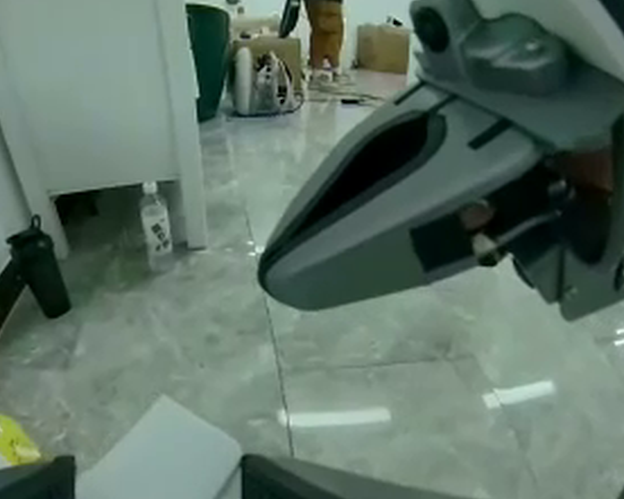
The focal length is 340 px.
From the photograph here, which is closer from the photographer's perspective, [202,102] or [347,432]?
[347,432]

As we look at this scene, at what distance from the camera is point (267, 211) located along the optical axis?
1.128 m

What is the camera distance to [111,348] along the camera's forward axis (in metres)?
0.569

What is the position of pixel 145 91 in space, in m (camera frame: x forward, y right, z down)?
(0.670, -0.337, -0.367)

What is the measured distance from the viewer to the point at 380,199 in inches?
4.93

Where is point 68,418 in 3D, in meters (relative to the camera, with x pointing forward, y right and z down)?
(0.421, -0.382, 0.289)

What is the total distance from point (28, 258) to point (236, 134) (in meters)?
1.516

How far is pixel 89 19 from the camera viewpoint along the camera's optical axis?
1.778 feet

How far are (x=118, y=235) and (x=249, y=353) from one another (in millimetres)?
591

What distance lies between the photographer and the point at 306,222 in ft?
0.486

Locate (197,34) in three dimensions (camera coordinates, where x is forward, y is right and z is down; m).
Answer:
(1.616, -0.501, -1.153)

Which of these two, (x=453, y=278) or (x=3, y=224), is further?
(x=453, y=278)

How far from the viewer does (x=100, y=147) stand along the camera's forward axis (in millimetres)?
692

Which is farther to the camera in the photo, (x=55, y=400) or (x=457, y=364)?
(x=457, y=364)

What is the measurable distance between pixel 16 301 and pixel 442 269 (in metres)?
0.898

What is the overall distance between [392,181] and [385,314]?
67.9cm

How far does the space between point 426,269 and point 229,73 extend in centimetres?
233.7

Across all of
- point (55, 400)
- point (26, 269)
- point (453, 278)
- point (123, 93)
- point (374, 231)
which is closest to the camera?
point (374, 231)

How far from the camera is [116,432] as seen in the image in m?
0.431

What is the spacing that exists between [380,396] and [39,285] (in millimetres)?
710

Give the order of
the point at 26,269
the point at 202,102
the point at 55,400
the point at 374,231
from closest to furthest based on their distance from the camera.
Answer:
the point at 374,231, the point at 55,400, the point at 26,269, the point at 202,102

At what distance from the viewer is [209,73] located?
71.99 inches

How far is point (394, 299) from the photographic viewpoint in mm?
822
